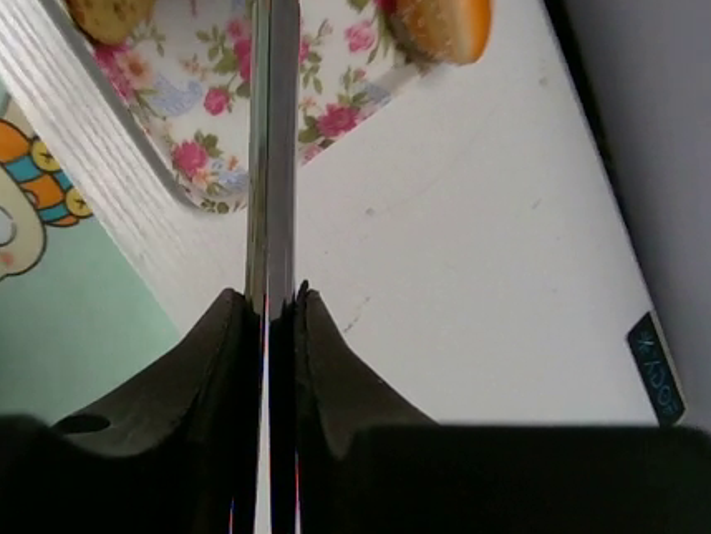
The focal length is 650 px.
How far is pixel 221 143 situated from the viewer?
0.315 meters

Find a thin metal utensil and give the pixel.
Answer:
(269,123)

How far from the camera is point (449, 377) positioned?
42.3cm

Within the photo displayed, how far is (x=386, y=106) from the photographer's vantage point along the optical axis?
367 mm

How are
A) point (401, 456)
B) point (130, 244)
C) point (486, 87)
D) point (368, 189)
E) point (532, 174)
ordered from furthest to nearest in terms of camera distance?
point (532, 174) → point (486, 87) → point (368, 189) → point (130, 244) → point (401, 456)

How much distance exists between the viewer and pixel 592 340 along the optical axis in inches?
19.46

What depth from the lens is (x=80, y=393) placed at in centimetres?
29.8

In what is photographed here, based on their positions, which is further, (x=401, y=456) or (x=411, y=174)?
(x=411, y=174)

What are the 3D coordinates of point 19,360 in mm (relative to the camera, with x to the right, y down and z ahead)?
(-151, 42, 281)

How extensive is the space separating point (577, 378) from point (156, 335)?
1.040 feet

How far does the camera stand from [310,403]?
84 mm

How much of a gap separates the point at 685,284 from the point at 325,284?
0.294 metres

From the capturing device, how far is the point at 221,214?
0.322 m

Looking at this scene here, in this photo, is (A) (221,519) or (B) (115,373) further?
(B) (115,373)

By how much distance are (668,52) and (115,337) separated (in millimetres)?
366

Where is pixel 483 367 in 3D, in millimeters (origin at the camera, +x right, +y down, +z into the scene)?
(83, 65, 438)

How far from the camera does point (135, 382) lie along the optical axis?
0.298 feet

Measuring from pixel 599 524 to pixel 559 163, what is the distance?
1.451 feet
